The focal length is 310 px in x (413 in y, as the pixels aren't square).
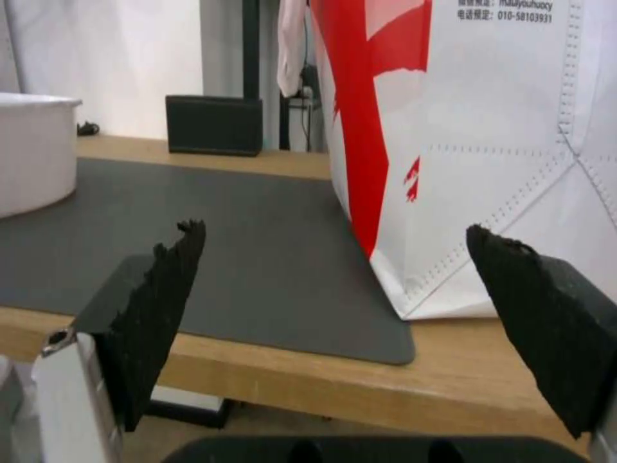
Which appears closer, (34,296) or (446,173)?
(446,173)

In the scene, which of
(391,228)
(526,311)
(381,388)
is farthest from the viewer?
(391,228)

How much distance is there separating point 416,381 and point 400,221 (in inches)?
3.09

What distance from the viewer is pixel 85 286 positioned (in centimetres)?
25.6

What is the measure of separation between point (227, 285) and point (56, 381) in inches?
7.67

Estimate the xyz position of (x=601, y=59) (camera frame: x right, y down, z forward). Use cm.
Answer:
(17.9, -7.9, 19.0)

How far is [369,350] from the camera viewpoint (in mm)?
199

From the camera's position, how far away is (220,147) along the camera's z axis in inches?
27.87

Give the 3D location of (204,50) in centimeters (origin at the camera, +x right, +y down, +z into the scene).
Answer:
(-28.3, -35.8, 82.2)

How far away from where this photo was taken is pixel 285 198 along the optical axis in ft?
1.52

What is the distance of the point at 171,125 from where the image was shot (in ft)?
2.28

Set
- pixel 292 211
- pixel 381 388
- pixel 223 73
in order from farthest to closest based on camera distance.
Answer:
pixel 223 73, pixel 292 211, pixel 381 388

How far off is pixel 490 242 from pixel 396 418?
0.11 metres

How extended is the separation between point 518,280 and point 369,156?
5.65 inches

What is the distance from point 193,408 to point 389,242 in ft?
3.58

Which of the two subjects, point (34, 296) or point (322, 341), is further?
point (34, 296)

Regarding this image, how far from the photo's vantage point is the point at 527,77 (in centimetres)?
19.2

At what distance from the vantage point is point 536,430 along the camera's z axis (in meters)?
0.17

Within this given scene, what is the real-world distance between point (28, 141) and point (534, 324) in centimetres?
45.8

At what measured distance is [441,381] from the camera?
0.593 feet

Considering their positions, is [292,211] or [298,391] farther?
[292,211]

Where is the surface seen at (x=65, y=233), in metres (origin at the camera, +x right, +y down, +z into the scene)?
(-0.269, 0.003, 0.338)

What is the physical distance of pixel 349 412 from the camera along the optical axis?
7.31 inches
